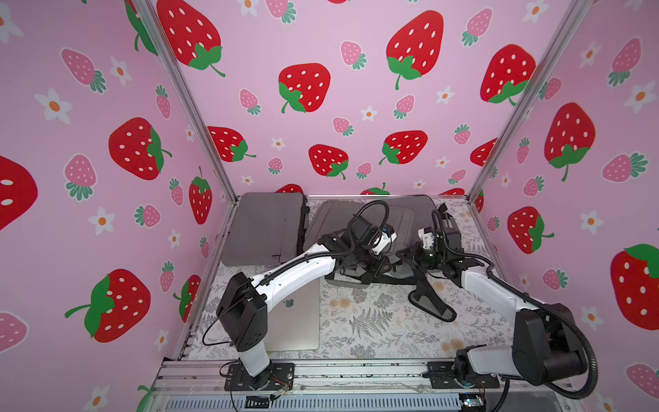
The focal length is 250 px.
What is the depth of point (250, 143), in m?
1.045
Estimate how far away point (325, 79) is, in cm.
85.8
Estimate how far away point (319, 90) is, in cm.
88.6
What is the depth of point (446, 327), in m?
0.856
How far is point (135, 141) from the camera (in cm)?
69.8
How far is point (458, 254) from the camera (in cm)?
69.8
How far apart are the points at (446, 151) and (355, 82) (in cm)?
50.0
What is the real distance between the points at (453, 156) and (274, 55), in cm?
80.8
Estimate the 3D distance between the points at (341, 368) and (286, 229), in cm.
58.2
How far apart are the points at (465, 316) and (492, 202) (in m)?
0.579
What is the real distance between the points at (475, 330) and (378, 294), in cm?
34.0
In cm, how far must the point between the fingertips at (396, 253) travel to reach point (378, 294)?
17.4
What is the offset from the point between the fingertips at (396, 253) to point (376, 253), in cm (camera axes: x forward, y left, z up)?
-17.0, 9.4, 1.9
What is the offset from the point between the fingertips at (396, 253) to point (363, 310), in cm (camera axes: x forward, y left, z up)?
1.1, 11.4, -20.4
